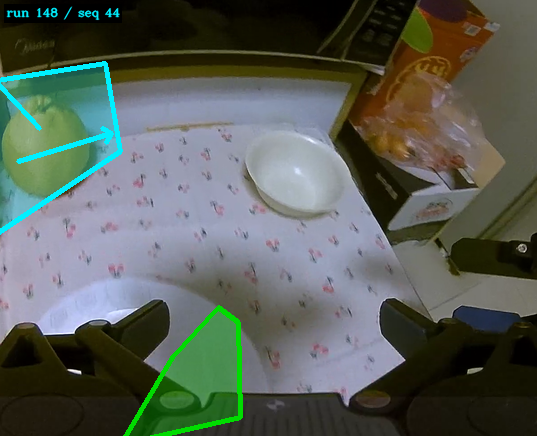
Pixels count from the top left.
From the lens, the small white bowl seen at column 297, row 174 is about 0.379 m away.
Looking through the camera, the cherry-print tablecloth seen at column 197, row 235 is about 0.301 m away.
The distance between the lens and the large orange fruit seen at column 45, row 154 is 0.237 m.
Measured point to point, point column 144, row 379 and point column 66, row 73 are 0.348 m apart.
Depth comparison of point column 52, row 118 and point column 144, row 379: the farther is point column 52, row 118.
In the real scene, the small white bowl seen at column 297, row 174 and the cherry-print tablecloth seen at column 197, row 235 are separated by 0.142 m, point to point.
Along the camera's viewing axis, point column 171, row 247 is 0.286 m out.
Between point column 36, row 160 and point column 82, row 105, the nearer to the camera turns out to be point column 36, row 160.
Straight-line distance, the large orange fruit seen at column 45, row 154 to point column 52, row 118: 0.032 m.
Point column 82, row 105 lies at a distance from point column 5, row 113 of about 0.096 m.
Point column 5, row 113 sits 0.273 m from the camera.
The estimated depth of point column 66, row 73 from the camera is 0.284 m.
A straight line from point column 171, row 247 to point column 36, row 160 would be 0.148 m long.
